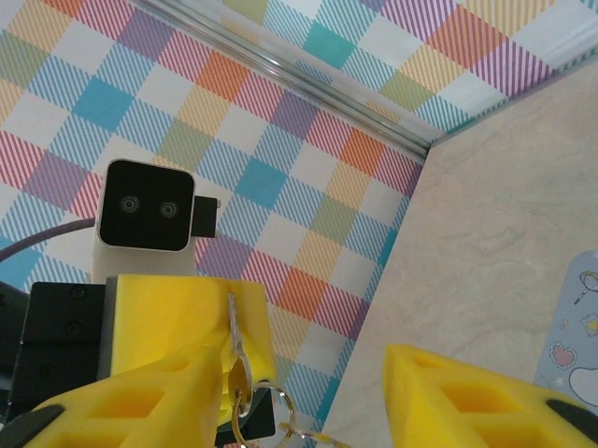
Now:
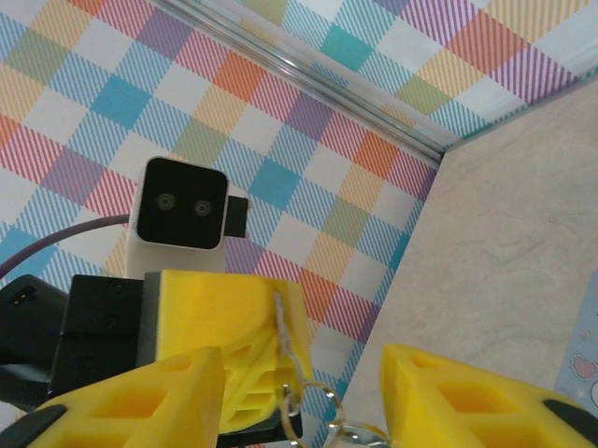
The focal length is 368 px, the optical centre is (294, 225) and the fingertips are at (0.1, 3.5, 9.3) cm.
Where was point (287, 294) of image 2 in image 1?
[242, 295]
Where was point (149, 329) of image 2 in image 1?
[107, 334]
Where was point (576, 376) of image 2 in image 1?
[555, 365]
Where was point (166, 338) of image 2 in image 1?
[122, 344]
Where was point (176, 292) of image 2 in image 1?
[131, 297]
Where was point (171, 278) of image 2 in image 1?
[126, 283]
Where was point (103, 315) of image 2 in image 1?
[65, 322]
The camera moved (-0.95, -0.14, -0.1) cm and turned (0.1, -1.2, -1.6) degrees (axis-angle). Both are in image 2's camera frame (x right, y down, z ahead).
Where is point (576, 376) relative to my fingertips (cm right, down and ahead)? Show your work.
In image 1: (555, 365)
Lens distortion: small
Corrected for the turn = (555, 365) rotated by (-0.1, 1.2, 1.6) degrees = (563, 375)
Shift in x = 563 - 576 = -13 px
Pixels from centre = 563 - 294 = 269 px
Depth = (focal length × move right - pixels from centre × move ahead) / shift = (368 × (-0.95) - 269 × (-0.1)) / (-13) = (-349.6 - (-26.9)) / (-13) = -322.7 / (-13) = 24.8 cm
Right of the camera ≈ 19.2 cm
Down from the camera ≈ 10.3 cm
Offset = (right, down, depth) - fingertips = (19.2, 10.3, 24.8) - (0.1, 3.5, 9.3) = (19.1, 6.8, 15.5) cm
Would the fingertips close on that exact spot? no
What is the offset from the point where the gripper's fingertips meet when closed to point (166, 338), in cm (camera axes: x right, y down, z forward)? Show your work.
In image 1: (122, 344)
Lens distortion: small
Corrected for the turn = (122, 344) rotated by (-0.1, 1.2, 1.6) degrees = (128, 339)
Shift in x = 128 - 166 = -38 px
Pixels from centre = 128 - 294 = -166 px
Depth = (focal length × move right - pixels from centre × move ahead) / shift = (368 × (-0.95) - (-166) × (-0.1)) / (-38) = (-349.6 - 16.6) / (-38) = -366.2 / (-38) = 9.6 cm
Right of the camera = (x - centre x) × depth / focal length = (166 - 294) × 9.6 / 368 = -3.3 cm
Down from the camera = (y - centre y) × depth / focal length = (338 - 225) × 9.6 / 368 = 2.9 cm
Offset = (right, down, depth) - fingertips = (-3.3, 2.9, 9.6) - (0.1, 3.5, 9.3) = (-3.4, -0.6, 0.3) cm
Would the fingertips close on that exact spot? maybe
